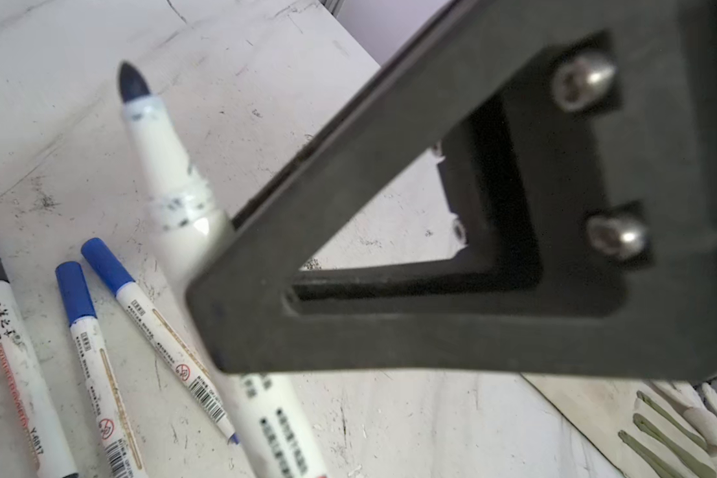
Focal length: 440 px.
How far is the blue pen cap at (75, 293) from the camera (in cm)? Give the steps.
Real size: about 3.2 cm
Edge pixels: (66, 262), (82, 316)
Size in the image = sqrt((82 - 66)^2 + (316 - 262)^2) = 56 px
Depth = focal length * real size / size in the image = 440 * 3.2 / 56 = 25.1 cm
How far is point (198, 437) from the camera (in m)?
0.232
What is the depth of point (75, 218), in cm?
27.2
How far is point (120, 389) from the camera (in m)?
0.228
